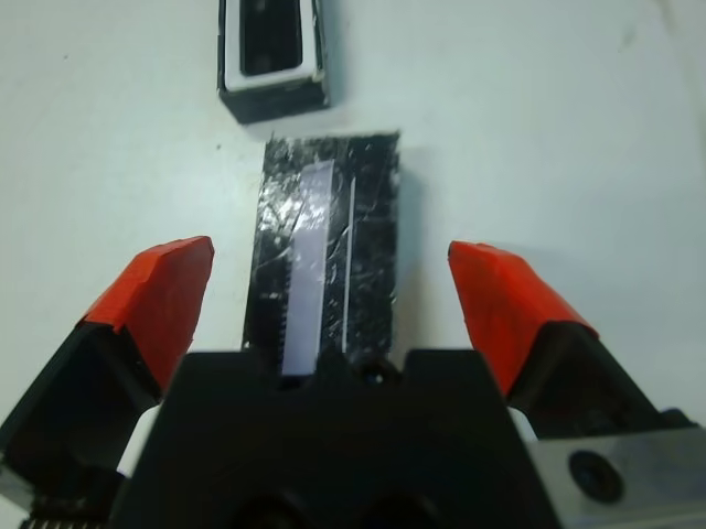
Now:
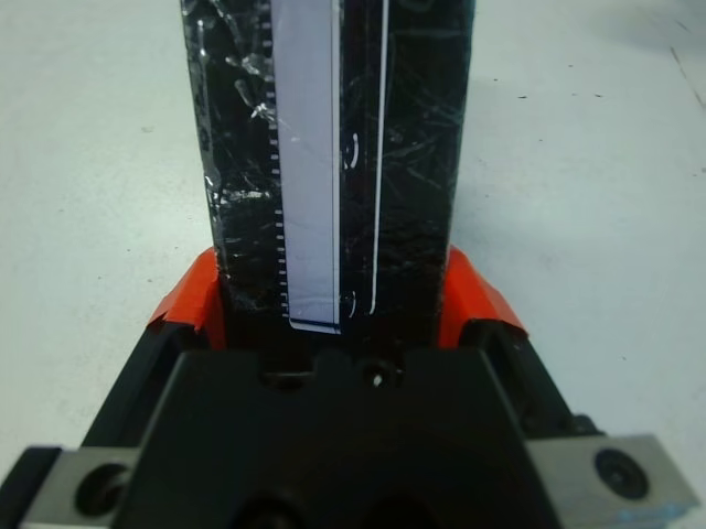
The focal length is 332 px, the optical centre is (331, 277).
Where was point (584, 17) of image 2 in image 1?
out of view
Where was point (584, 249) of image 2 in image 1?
[517, 21]
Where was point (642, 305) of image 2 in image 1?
[571, 54]
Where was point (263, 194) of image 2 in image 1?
moved
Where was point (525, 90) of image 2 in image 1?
out of view
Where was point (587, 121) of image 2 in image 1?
out of view
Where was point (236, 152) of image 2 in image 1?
moved
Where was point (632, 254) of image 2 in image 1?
[564, 17]
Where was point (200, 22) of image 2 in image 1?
moved
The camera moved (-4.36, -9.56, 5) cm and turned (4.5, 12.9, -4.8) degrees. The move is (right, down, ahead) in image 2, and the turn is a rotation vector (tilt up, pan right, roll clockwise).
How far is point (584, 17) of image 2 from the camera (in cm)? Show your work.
In image 1: out of view, so can't triangulate
Depth by eye ≈ 18.3 cm
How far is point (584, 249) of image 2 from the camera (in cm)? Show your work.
In image 1: (517, 21)
Lens distortion: small
Corrected for the turn = (517, 21) rotated by (-4.5, -12.9, 4.8) degrees = (438, 92)
Shift in y = 92 - 249 = -157 px
Pixels from centre = 92 - 277 = -185 px
Depth = (focal length · move down - pixels from centre · move ahead) / shift = (332 · (-9.56) - (-185) · 5) / (-157) = (-3173.92 - (-925)) / (-157) = -2248.92 / (-157) = 14.3 cm
